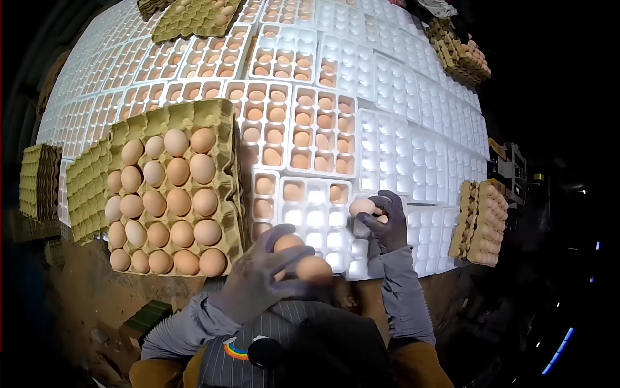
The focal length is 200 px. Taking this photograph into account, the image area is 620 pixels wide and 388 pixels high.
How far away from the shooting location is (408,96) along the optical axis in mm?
554

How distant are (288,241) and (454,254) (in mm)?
662

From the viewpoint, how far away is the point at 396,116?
538 mm

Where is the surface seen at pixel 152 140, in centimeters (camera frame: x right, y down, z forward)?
(-25.4, -8.6, 26.1)

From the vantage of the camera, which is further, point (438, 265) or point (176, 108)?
point (438, 265)

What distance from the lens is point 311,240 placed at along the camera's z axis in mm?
518

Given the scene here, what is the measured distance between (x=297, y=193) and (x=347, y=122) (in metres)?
0.246

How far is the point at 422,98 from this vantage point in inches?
22.18

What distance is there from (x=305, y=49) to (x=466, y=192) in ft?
2.493

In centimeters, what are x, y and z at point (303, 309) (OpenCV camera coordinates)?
(0.3, 17.7, 26.1)

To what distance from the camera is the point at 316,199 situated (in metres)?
0.524

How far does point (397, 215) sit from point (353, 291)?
3.880ft

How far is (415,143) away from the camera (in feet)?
1.799

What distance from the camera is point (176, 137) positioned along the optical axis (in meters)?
0.262

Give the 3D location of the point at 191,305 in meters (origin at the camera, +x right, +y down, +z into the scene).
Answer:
(-0.157, 0.163, 0.215)

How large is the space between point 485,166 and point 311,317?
3.178 ft

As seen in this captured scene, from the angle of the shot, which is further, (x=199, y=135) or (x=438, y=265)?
(x=438, y=265)

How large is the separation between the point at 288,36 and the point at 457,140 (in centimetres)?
72.7

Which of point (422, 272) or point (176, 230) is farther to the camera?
point (422, 272)

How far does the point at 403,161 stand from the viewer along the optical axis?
0.544 metres

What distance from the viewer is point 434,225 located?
54.6 centimetres
